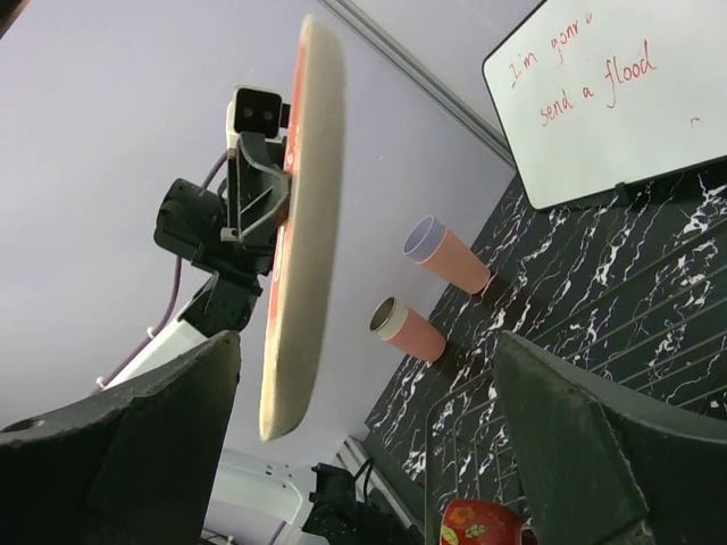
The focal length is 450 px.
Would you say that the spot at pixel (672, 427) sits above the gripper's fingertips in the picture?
No.
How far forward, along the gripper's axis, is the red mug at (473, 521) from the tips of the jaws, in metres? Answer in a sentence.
The along-axis distance from the fingertips to the red mug at (473, 521) works out to 0.007 m.
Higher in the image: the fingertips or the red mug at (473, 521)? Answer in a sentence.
The fingertips are higher in the image.
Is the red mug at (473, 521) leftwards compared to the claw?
no
